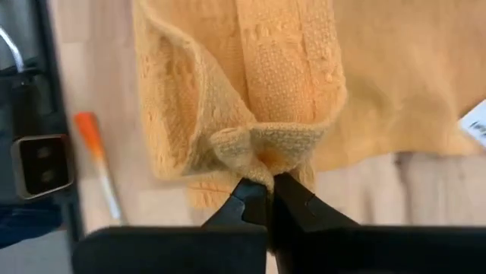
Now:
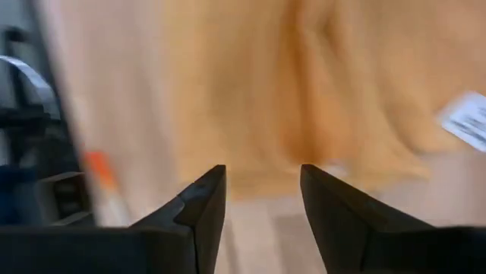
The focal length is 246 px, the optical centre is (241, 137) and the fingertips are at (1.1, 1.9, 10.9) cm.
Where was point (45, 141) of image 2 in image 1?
[16, 92]
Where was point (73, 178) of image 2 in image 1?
[51, 140]
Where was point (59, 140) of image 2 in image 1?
[40, 93]
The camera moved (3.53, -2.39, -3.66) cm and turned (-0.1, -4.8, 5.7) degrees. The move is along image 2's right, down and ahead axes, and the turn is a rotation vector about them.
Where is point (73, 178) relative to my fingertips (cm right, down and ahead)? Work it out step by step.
Same point in image 1: (51, 140)
Lens distortion: small
Corrected for the turn = (51, 140) rotated by (0.1, 4.8, -5.7) degrees = (83, 156)
Shift in y = 156 - 178 = -22 px
Pixels from centre = 156 - 137 = 19 px
Depth = (focal length * move down - pixels from centre * move ahead) / shift = (246 * (-2.39) - 19 * (-3.66)) / (-22) = (-587.94 - (-69.54)) / (-22) = -518.4 / (-22) = 23.6 cm
Right of the camera: about -16.4 cm
Down from the camera: about 4.0 cm
Offset = (right, down, depth) - fingertips = (-16.4, 4.0, 23.6) - (1.1, 1.9, 10.9) = (-17.5, 2.1, 12.7) cm
If I closed now, would that point be between the fingertips? no
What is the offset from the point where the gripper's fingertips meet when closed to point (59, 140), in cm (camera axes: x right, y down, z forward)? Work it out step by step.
Same point in image 1: (40, 93)
Lens distortion: small
Corrected for the turn = (40, 93) rotated by (0.1, 4.8, -5.7) degrees = (69, 113)
Shift in y = 113 - 140 = -27 px
Pixels from centre = 113 - 137 = -24 px
Depth = (focal length * move down - pixels from centre * move ahead) / shift = (246 * (-2.39) - (-24) * (-3.66)) / (-27) = (-587.94 - 87.84) / (-27) = -675.78 / (-27) = 25.0 cm
Right of the camera: about -18.7 cm
Down from the camera: about 0.3 cm
Offset = (right, down, depth) - fingertips = (-18.7, 0.3, 25.0) - (1.1, 1.9, 10.9) = (-19.8, -1.6, 14.1) cm
If I closed now, would that point be between the fingertips? no
